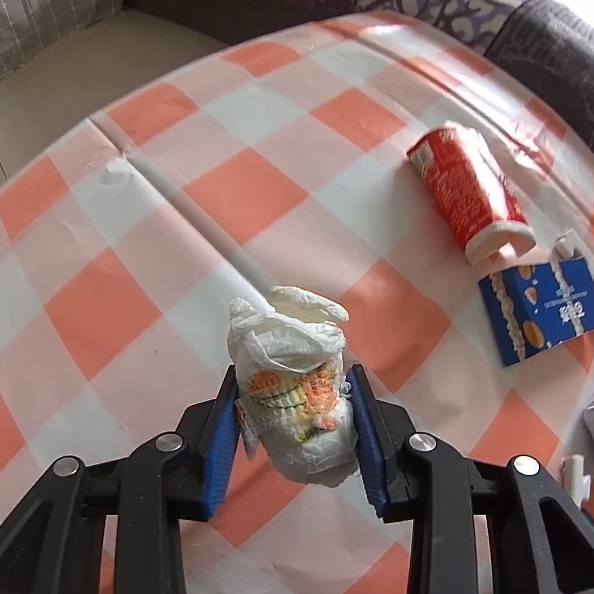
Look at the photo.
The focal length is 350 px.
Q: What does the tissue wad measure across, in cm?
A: 3.2 centimeters.
